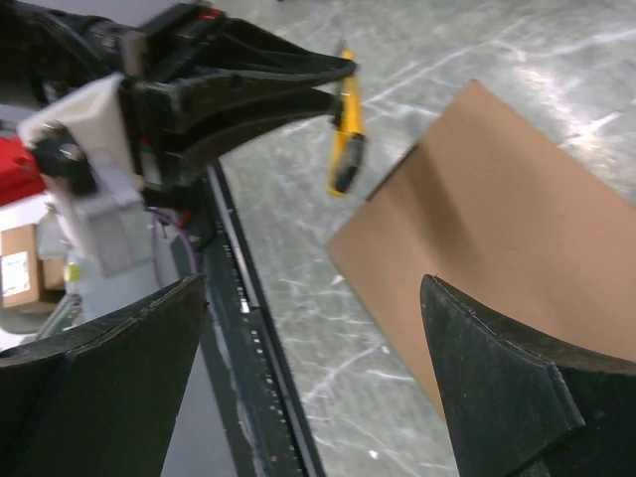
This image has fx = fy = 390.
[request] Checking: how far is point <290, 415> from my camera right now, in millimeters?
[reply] Close to 466 mm.
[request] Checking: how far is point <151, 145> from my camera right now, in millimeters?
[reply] Close to 184 mm.
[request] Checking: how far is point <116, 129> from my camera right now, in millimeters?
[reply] Close to 173 mm.
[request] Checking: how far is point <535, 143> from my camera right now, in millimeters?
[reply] Close to 251 mm.
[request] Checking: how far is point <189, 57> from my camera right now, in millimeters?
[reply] Close to 189 mm.
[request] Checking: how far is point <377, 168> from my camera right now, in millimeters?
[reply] Close to 399 mm.
